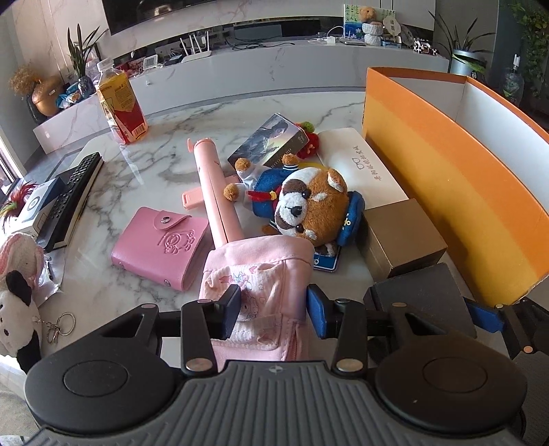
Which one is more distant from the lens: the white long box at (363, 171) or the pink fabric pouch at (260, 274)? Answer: The white long box.
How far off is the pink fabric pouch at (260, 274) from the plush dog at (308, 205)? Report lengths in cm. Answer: 8.0 centimetres.
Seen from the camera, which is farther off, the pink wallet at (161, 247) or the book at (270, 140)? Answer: The book.
